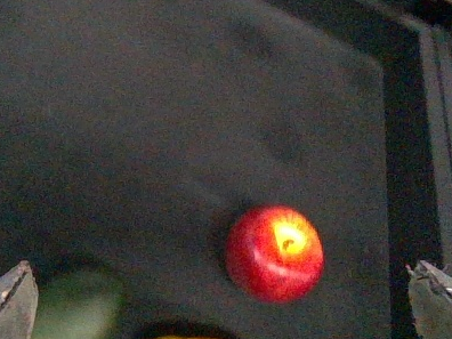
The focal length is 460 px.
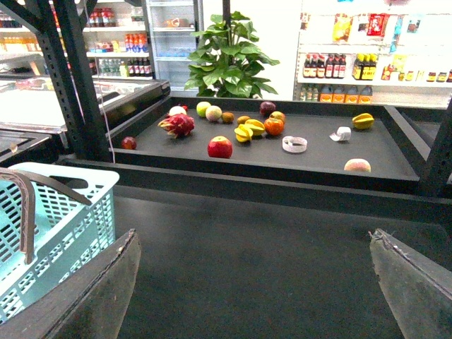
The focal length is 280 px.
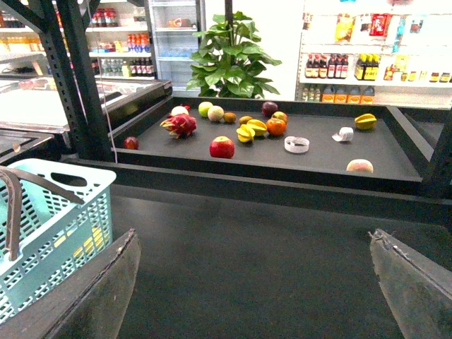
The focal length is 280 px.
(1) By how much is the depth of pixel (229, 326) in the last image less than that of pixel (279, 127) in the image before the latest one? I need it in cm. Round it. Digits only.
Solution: 75
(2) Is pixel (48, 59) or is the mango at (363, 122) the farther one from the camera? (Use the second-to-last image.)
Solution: mango at (363, 122)
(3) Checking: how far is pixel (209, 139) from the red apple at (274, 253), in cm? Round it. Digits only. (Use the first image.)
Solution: 17
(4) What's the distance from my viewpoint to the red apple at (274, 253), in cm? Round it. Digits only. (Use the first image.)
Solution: 39
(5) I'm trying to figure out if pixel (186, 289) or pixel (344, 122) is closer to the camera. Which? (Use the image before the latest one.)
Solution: pixel (186, 289)
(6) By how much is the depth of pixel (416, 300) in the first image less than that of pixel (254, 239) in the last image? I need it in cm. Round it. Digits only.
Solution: 60
